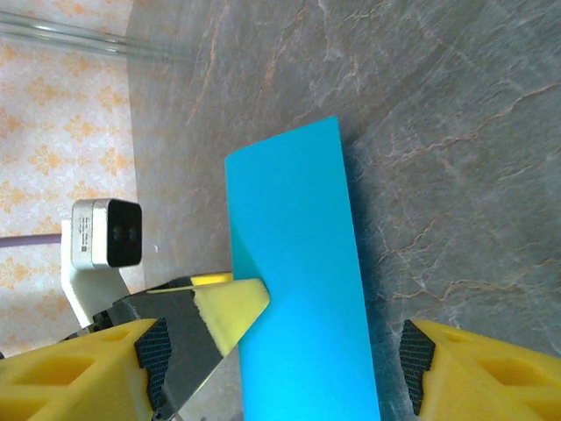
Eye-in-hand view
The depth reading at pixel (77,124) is 71.0 cm.
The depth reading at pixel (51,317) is 64.8 cm.
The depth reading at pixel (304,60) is 20.1 cm.
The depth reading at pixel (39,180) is 66.4 cm.
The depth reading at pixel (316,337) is 17.0 cm.
